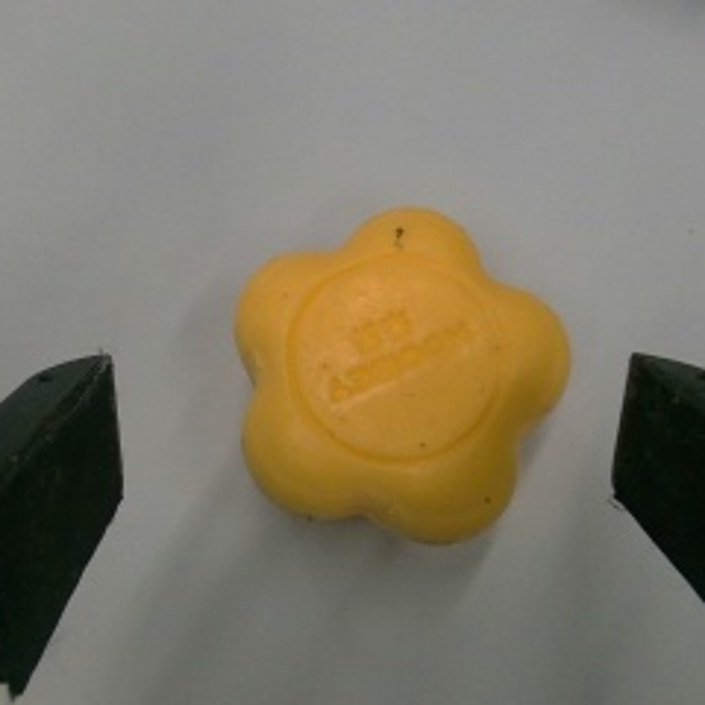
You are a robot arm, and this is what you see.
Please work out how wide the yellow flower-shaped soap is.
6.1 cm
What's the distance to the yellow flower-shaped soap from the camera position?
I'd estimate 11.4 cm.
